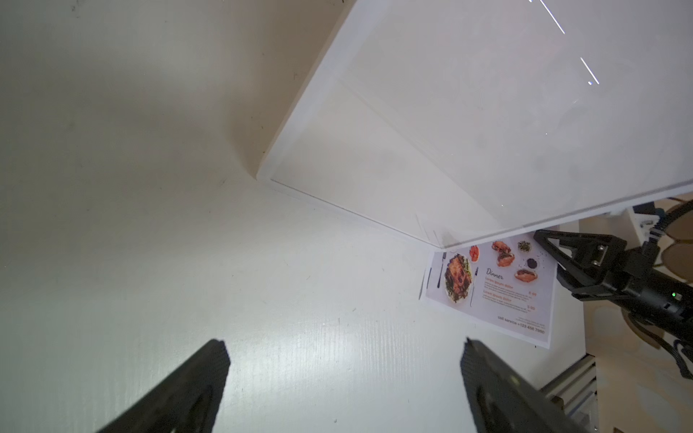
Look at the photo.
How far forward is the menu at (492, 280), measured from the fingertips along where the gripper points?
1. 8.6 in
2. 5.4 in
1. 8.6 in
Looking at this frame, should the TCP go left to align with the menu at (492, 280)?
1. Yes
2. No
2. No
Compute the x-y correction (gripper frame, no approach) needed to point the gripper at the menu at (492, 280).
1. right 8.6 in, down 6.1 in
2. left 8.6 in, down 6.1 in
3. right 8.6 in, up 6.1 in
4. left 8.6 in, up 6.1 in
1. right 8.6 in, down 6.1 in
